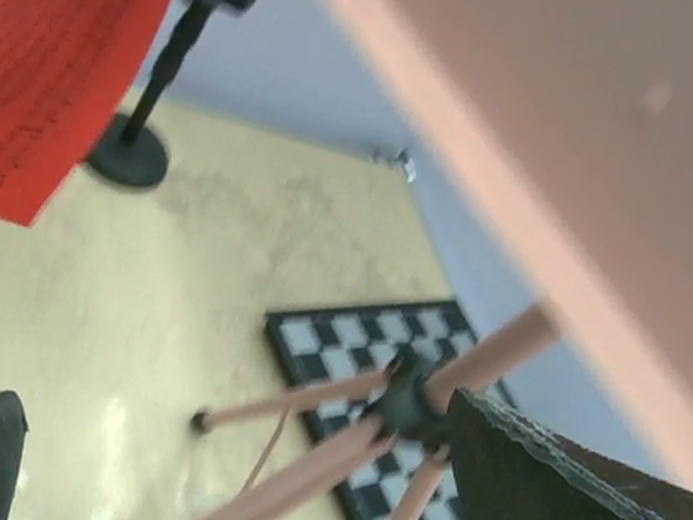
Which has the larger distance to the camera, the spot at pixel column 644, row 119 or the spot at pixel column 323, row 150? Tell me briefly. Probably the spot at pixel column 323, row 150.
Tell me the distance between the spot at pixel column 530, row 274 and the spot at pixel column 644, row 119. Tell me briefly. Estimated: 5.8 cm.
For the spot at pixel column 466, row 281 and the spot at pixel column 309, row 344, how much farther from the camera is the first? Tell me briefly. Roughly 27.5 cm farther from the camera.
